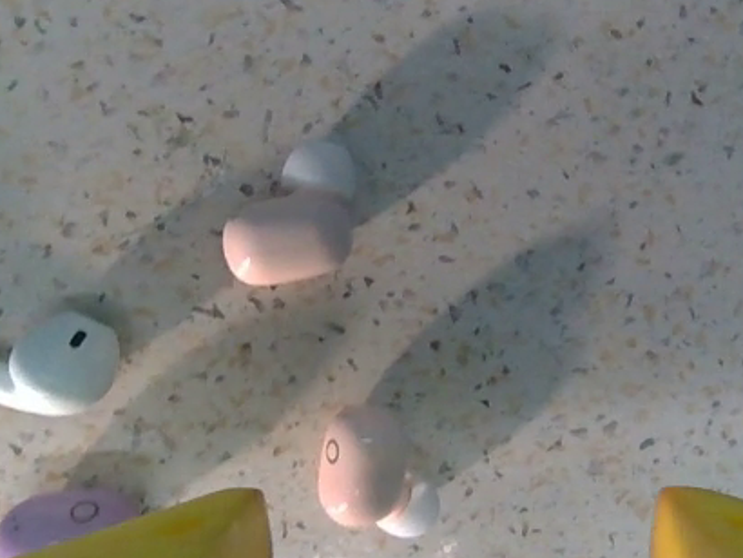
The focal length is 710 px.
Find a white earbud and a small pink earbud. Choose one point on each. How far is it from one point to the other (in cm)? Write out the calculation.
White earbud: at (58, 372), depth ≈ 11.1 cm
Small pink earbud: at (368, 486), depth ≈ 12.9 cm
Gap in the image plane ≈ 5.2 cm
Depth gap = 12.9 − 11.1 = 1.8 cm
Distance = √(gap in the image plane² + depth gap²) = √(5.2² + 1.8²) = 5.5 cm
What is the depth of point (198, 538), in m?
0.08
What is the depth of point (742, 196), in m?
0.15
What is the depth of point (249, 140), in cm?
12.5
